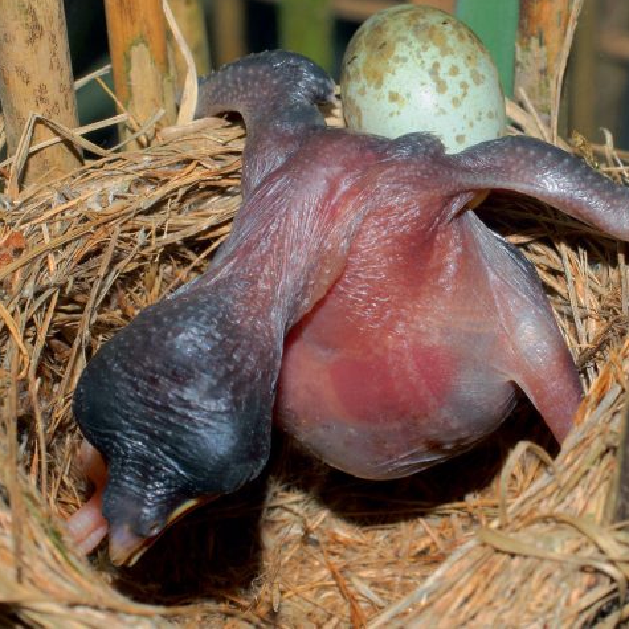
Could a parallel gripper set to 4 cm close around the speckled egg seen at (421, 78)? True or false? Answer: True
